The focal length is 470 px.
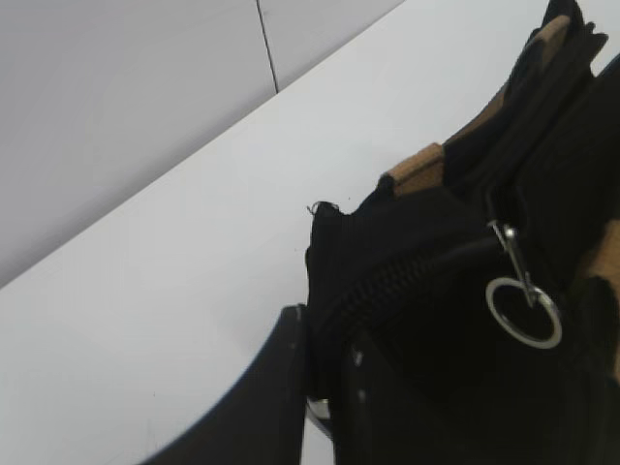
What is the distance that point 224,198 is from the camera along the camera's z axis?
522 mm

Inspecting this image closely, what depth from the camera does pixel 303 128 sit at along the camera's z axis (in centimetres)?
58.4

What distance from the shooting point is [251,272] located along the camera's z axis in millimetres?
456

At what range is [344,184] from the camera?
0.516 metres

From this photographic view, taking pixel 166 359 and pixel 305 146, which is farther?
pixel 305 146

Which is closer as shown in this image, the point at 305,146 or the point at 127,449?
the point at 127,449

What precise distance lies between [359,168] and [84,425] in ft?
1.161

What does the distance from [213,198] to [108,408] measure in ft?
0.755

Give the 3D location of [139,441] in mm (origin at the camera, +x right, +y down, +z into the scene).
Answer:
(-134, 171, 369)

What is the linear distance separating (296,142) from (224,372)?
0.283m

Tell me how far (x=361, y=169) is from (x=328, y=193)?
5.0 cm

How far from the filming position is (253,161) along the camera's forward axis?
0.551m

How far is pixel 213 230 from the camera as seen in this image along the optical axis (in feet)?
1.622

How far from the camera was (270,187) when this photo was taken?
52.3cm

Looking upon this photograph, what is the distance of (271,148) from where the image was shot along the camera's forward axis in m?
0.562

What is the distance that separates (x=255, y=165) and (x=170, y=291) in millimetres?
175

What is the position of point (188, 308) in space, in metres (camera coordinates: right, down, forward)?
(-0.114, 0.082, 0.437)

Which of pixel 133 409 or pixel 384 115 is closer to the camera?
pixel 133 409

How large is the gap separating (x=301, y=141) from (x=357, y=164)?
0.079m

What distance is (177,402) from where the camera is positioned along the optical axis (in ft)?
1.266

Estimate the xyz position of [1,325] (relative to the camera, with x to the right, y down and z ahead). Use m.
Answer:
(-0.282, 0.097, 0.433)
